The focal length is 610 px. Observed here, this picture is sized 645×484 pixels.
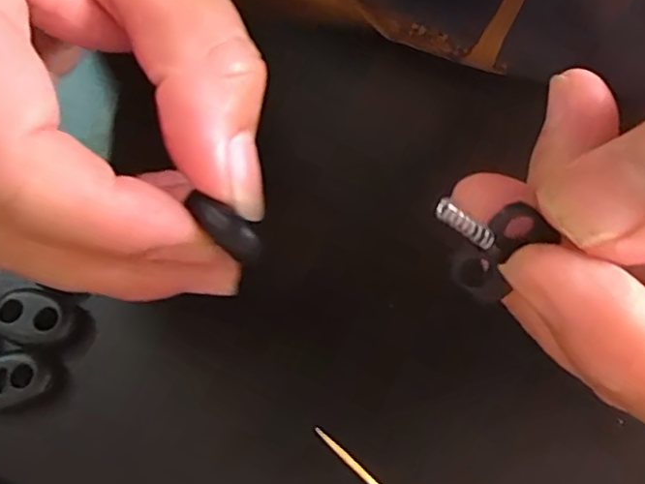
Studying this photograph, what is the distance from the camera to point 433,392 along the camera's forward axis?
0.546ft

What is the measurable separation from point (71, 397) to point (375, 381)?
0.081 meters

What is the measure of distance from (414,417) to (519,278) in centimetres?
8.4

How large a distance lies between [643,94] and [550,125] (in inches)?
2.88

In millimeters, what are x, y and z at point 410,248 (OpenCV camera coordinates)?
(27, 2, 183)

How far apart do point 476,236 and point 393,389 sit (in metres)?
0.083

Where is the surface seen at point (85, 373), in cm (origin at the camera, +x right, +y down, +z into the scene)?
(-6.2, 3.5, 17.7)

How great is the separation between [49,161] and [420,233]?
109mm

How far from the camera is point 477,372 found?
0.166 metres

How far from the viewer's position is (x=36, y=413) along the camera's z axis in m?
0.178

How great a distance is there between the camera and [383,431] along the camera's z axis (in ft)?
0.546

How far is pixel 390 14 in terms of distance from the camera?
7.03 inches

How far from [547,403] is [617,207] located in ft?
0.294

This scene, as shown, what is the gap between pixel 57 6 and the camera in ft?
0.378

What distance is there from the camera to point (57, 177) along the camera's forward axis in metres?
0.104

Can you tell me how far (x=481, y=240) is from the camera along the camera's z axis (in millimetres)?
97

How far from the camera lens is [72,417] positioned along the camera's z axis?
17.6cm

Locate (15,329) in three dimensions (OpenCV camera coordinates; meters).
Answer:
(-0.079, 0.022, 0.175)
